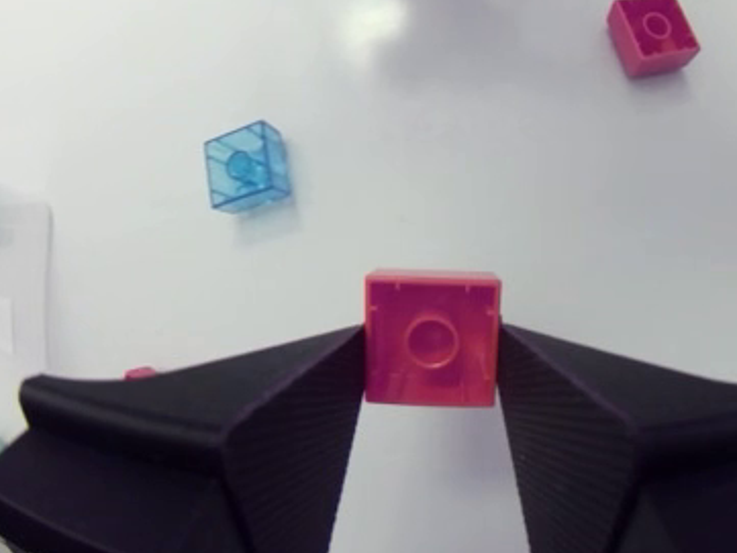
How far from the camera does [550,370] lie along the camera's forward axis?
6.9 cm

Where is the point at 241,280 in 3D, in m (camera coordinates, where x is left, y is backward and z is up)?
(0.060, -0.214, -0.003)

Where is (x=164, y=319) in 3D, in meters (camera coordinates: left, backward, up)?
(0.107, -0.226, -0.025)

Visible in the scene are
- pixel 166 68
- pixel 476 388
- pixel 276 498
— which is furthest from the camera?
pixel 166 68

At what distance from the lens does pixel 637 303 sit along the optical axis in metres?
0.169

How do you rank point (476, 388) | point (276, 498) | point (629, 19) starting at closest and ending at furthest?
point (276, 498), point (476, 388), point (629, 19)

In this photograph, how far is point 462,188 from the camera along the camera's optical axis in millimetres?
188

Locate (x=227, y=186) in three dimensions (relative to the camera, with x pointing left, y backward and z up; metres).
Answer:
(0.062, -0.194, 0.038)

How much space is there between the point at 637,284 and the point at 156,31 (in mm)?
296

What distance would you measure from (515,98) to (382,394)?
0.142 m

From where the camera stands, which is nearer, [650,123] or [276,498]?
[276,498]

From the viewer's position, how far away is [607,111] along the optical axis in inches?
6.76

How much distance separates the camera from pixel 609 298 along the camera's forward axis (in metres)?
0.173

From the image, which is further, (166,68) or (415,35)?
(166,68)

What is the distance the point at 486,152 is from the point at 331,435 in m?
0.143

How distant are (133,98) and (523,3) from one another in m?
0.223

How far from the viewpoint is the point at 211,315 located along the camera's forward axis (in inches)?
8.60

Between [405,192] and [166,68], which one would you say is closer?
[405,192]

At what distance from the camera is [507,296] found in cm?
18.4

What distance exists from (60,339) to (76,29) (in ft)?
0.715

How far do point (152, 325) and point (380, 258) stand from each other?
0.130 meters

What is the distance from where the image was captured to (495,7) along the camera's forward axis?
184mm

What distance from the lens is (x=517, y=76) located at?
18.2cm
